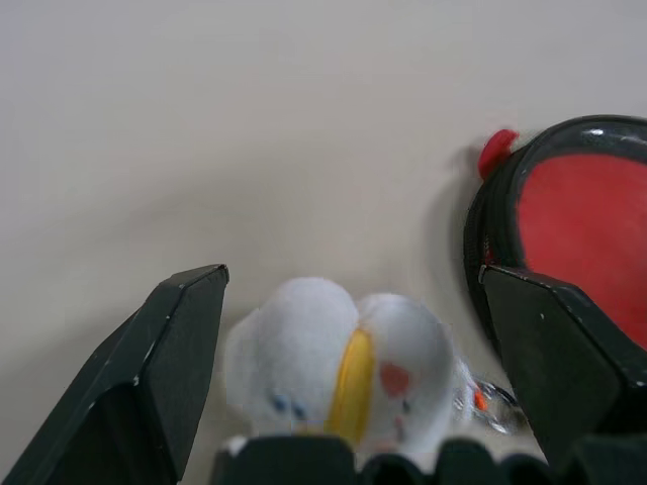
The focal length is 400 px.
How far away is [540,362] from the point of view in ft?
0.247

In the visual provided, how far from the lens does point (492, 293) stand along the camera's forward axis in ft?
0.320

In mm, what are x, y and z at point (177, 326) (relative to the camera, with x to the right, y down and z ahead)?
(-26, 14, 69)

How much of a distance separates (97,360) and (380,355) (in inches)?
2.64

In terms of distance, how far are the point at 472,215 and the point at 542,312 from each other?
97 mm

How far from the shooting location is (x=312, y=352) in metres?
0.098

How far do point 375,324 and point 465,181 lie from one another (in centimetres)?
10.8

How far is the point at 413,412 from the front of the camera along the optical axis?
9.9 cm

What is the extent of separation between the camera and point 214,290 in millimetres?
94

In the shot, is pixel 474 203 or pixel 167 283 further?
pixel 474 203

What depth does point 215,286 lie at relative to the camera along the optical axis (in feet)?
0.313

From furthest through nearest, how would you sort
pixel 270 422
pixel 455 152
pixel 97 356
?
pixel 455 152 → pixel 270 422 → pixel 97 356

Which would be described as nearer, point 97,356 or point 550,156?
point 97,356

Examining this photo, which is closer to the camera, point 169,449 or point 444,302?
point 169,449

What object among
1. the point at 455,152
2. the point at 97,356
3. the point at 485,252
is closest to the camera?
the point at 97,356

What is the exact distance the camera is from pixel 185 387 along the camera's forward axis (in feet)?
0.233

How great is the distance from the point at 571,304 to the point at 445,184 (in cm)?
12.1

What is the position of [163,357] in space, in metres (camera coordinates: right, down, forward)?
(-0.026, 0.018, 0.064)

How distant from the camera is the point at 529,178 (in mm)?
172

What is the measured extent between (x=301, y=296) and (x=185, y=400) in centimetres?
4.3

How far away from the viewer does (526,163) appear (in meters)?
0.163

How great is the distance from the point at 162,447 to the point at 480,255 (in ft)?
0.422

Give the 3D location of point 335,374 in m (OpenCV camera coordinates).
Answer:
(0.002, 0.031, 0.096)
